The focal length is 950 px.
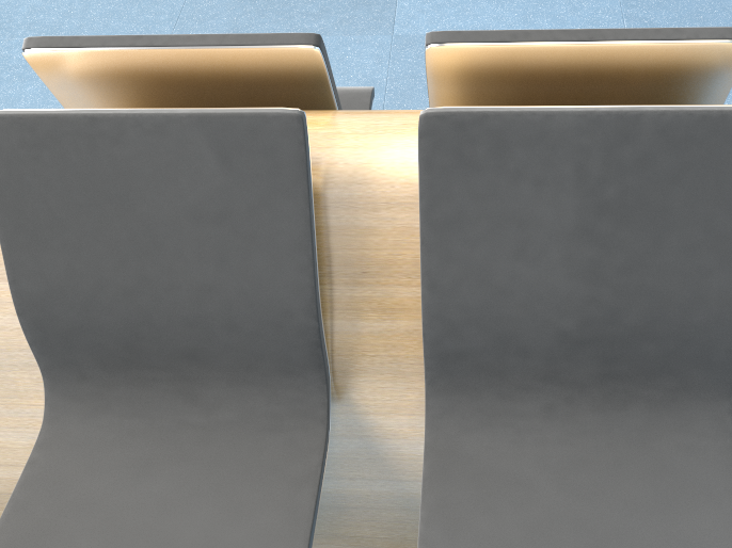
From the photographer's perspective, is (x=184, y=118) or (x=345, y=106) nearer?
(x=184, y=118)

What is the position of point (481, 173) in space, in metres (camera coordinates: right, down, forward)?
(0.16, -0.14, 1.34)

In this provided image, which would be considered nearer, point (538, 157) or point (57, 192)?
point (538, 157)

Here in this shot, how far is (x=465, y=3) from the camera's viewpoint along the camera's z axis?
311 cm

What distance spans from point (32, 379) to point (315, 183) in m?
0.64

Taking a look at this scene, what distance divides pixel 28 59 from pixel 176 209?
39 cm

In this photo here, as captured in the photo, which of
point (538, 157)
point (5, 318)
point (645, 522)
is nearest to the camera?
point (538, 157)

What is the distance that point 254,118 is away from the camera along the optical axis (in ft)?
4.41

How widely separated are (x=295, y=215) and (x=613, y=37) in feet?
1.80

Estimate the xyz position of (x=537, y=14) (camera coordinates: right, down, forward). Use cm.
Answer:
(56, -85, 303)

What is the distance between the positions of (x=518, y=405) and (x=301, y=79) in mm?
642

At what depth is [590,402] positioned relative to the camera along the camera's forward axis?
153 cm

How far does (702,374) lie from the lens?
1477mm

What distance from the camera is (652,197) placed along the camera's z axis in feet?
4.35

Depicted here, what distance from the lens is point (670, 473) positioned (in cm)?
147

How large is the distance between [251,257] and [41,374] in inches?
19.8

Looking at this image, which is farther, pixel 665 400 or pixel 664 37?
pixel 665 400

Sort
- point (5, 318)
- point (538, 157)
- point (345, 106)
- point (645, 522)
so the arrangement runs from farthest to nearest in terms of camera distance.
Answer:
point (345, 106), point (5, 318), point (645, 522), point (538, 157)

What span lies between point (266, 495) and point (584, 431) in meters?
0.52

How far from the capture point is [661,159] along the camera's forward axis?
1.30 m

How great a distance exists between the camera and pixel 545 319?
1433 mm

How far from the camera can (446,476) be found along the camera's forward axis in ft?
4.93

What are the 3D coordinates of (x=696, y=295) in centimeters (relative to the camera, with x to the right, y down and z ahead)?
(49, 3, 138)
